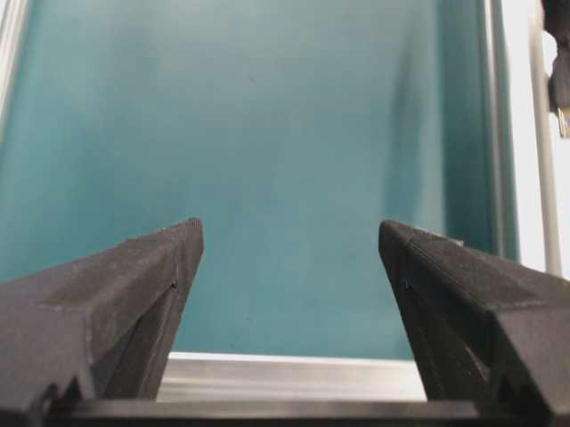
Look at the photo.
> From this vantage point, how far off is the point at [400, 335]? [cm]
25.8 centimetres.
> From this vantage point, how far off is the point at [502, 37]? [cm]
28.5 centimetres.
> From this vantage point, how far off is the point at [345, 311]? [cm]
26.0 centimetres.
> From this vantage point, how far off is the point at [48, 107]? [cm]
27.9 centimetres.
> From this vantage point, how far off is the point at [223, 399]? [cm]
22.4 centimetres.
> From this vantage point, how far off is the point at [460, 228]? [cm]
27.3 centimetres.
